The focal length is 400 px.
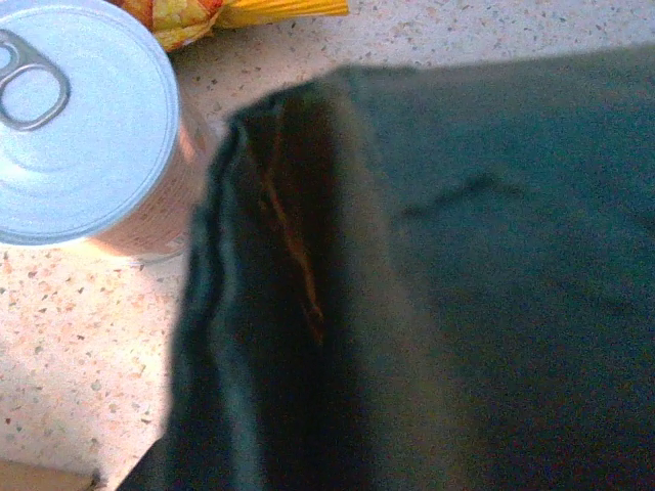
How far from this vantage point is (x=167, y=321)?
163 millimetres

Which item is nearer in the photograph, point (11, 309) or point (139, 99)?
point (139, 99)

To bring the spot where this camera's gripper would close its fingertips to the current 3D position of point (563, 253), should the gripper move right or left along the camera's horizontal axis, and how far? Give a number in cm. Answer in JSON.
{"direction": "right", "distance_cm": 9.8}

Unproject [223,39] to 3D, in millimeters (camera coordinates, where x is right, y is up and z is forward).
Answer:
(-47, 94, 180)

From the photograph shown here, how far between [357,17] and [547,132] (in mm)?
101

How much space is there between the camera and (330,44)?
0.18 meters

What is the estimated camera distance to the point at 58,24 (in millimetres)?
112

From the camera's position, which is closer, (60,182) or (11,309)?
(60,182)

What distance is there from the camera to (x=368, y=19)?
0.18 metres

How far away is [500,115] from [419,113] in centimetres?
3.7

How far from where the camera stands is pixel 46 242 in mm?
106

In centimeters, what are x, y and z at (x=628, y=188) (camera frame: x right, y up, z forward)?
(13.2, 2.5, 17.2)

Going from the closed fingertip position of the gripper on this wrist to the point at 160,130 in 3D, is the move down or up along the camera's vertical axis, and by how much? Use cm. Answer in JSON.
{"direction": "up", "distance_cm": 6.6}

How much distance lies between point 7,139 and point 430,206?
0.14m

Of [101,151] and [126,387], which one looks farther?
[126,387]

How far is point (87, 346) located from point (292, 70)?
147mm

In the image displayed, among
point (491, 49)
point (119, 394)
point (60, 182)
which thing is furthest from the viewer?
point (491, 49)

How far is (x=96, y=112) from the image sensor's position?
0.11 m

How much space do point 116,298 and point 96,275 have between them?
13 millimetres

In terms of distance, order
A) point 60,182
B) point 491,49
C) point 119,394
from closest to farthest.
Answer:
1. point 60,182
2. point 119,394
3. point 491,49

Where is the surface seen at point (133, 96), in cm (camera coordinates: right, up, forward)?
(-5.5, 4.2, 11.1)

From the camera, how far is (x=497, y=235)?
16.6cm

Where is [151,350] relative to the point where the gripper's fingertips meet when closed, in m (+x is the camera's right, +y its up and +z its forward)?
(-0.073, -0.009, 0.068)

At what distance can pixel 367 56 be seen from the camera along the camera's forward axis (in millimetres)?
181

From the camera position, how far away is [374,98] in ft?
0.57

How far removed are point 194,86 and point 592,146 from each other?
179 millimetres

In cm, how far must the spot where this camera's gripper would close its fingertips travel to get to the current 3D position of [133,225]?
7.3
